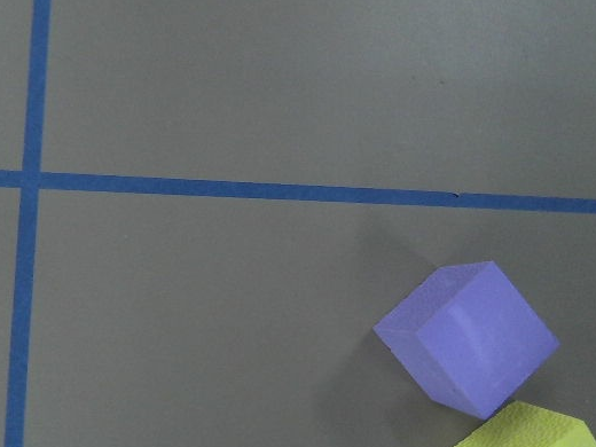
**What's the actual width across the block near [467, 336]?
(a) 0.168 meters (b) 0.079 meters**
(b) 0.079 meters

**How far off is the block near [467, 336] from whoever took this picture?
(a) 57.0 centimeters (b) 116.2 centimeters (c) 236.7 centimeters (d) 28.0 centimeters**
(d) 28.0 centimeters

